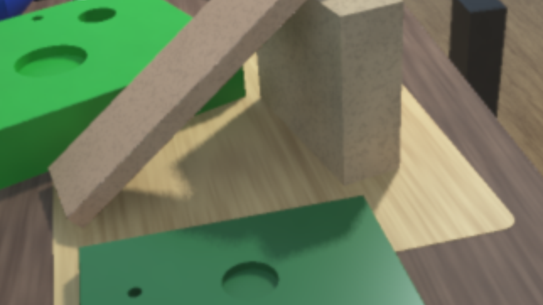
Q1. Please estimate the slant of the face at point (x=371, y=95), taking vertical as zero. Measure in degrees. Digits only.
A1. 0

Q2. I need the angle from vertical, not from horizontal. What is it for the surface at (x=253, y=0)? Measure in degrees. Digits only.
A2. 54

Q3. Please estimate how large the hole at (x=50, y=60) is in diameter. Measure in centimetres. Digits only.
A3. 4.2

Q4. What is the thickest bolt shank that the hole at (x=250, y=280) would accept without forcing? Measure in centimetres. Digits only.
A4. 2.3

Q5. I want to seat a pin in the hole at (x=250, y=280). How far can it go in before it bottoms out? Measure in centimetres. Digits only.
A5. 0.4

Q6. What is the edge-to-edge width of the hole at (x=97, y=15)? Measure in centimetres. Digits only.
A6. 2.5

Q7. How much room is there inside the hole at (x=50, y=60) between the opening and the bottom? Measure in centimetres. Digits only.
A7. 0.7

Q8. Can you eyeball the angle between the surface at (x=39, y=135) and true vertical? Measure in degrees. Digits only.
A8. 0

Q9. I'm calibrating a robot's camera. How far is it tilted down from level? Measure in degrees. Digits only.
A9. 32

